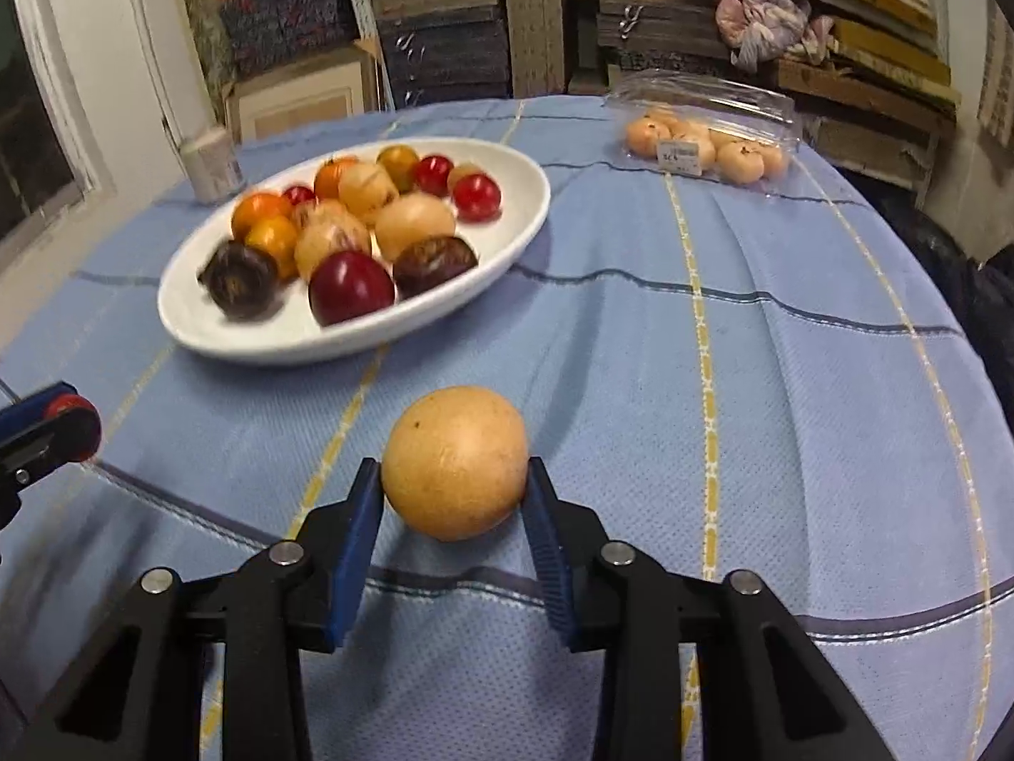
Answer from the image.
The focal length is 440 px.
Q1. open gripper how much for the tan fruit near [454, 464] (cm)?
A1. That'd be about 3.9 centimetres.

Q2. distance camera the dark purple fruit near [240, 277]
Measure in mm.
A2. About 218 millimetres from the camera.

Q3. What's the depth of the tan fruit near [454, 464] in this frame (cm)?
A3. The tan fruit near [454, 464] sits about 10.5 centimetres away.

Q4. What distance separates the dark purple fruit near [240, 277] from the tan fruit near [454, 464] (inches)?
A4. Looks like 7.0 inches.

